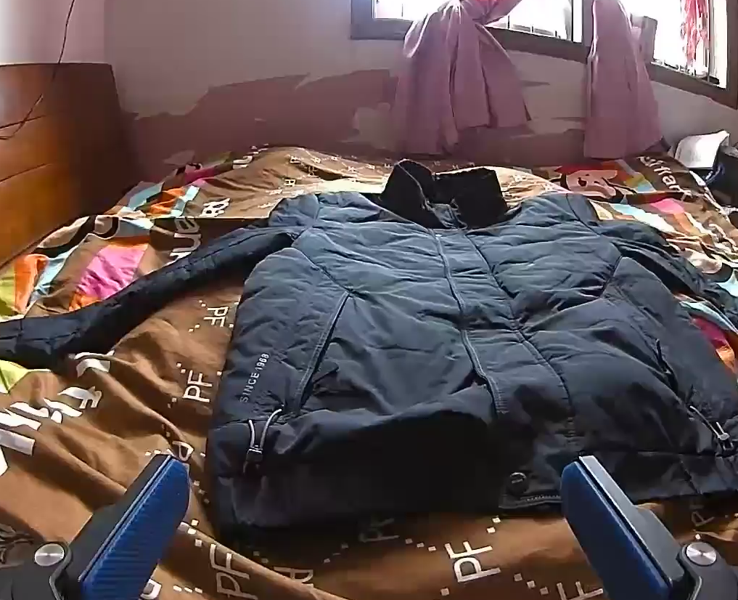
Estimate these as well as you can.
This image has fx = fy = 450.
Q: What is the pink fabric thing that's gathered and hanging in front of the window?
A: It is a curtain.
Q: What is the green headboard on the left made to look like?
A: The headboard on the left isn't green; it is brown and looks like wood.
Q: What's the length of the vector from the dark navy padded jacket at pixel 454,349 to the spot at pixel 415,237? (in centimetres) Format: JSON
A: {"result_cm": 27.6}
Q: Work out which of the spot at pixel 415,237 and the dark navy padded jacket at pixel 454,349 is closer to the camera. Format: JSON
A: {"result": "dark navy padded jacket at pixel 454,349"}
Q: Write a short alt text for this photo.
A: A dark padded jacket lies spread out on a bed with a colourful brown cover, with two blue-padded gripper jaws in the foreground.
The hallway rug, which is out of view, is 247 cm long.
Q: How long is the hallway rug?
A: 247 cm
